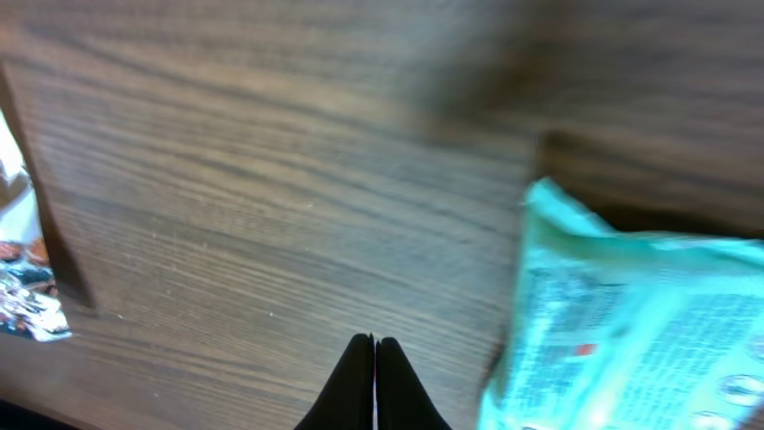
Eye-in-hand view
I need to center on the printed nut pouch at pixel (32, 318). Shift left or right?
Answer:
Going by the photo, left.
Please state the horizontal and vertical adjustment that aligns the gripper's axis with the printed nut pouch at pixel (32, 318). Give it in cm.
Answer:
The sideways and vertical offset from the gripper's axis to the printed nut pouch at pixel (32, 318) is 19.0 cm to the left and 6.9 cm down.
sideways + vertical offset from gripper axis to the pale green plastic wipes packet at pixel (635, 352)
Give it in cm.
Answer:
Go 8.2 cm to the right and 2.1 cm down.
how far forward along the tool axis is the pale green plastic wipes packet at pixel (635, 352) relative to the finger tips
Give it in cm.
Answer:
Roughly 2.2 cm.
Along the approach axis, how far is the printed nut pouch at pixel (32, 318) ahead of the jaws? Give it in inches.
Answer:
3.7 in ahead.
